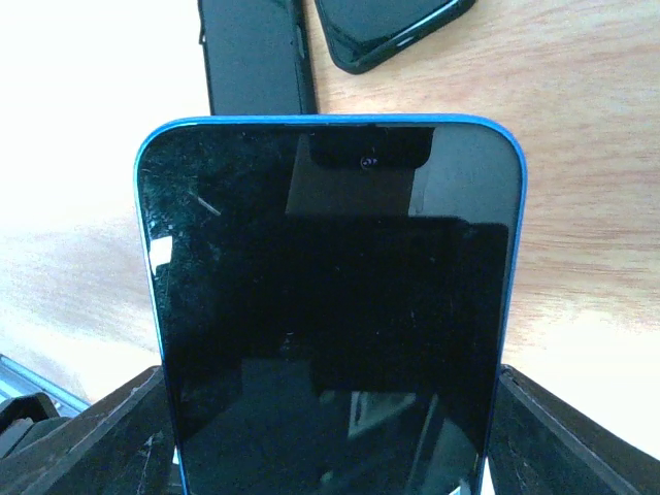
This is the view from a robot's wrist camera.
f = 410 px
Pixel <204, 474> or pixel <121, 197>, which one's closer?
Pixel <204, 474>.

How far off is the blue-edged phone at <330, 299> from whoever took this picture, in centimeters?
8.1 centimeters.

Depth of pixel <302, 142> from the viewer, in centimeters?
7.4 centimeters.

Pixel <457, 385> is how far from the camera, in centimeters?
8.4 centimeters.

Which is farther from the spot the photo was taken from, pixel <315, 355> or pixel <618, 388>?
Pixel <618, 388>.

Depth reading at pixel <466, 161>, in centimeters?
7.4 centimeters.

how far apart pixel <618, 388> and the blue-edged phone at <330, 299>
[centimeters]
13.4 centimeters.

